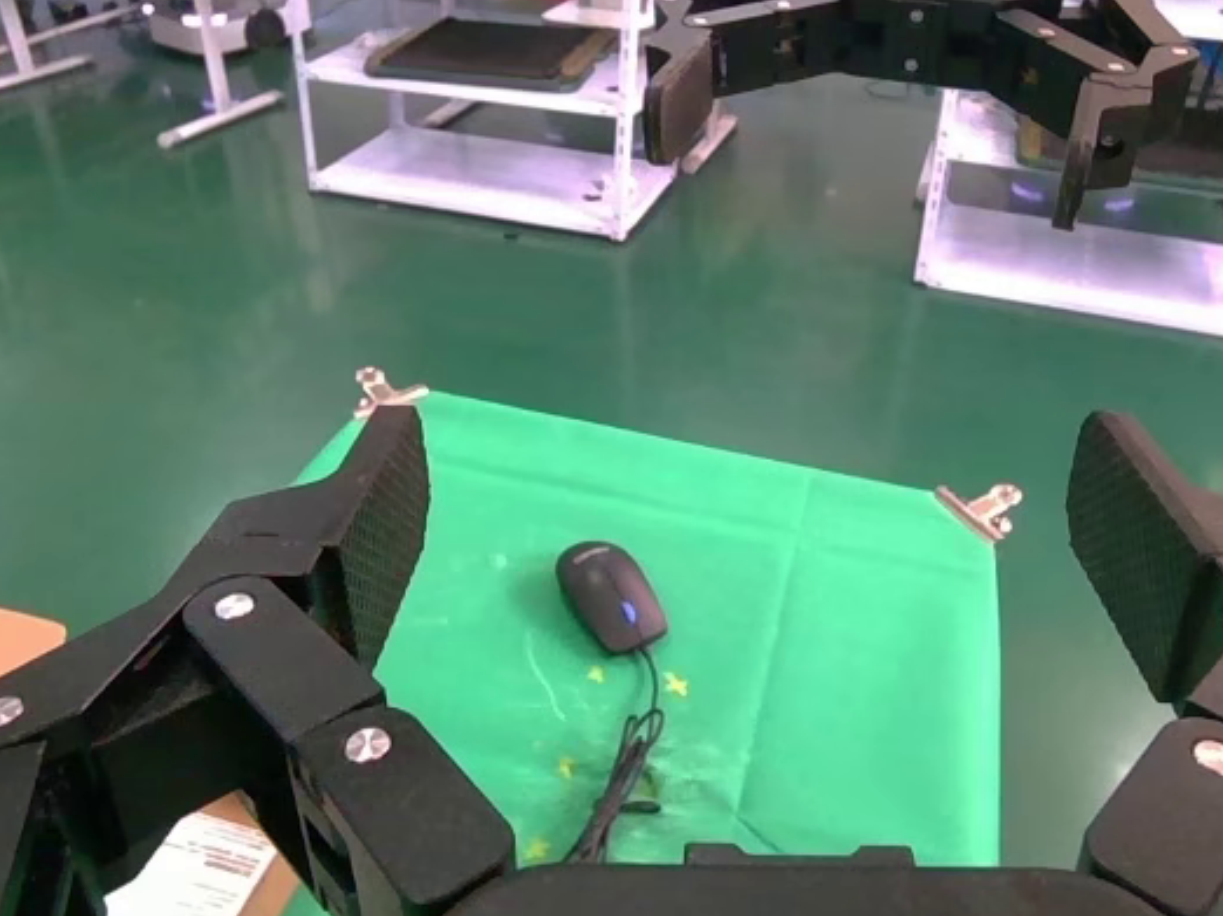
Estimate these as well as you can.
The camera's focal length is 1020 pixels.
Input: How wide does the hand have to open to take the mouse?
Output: 6 cm
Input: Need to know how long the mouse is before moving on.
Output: 9 cm
